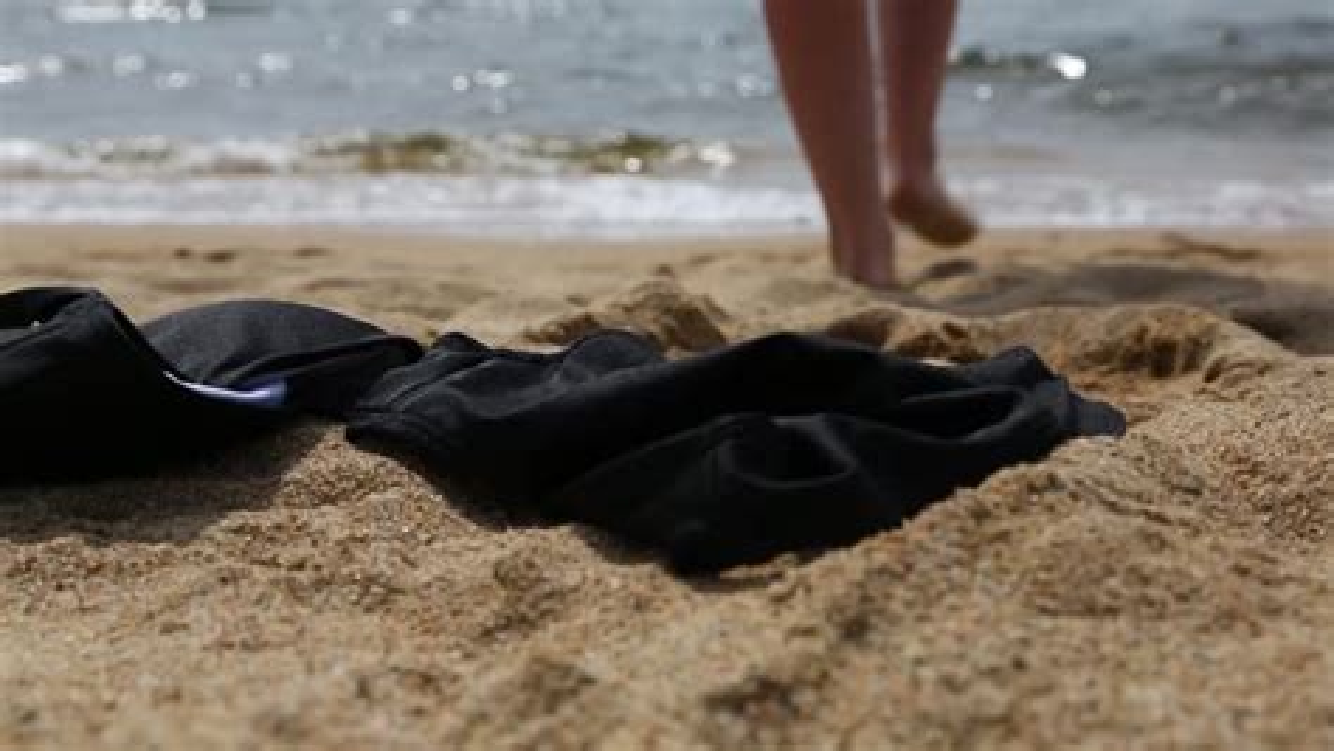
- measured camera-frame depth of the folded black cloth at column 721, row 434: 4.3 feet
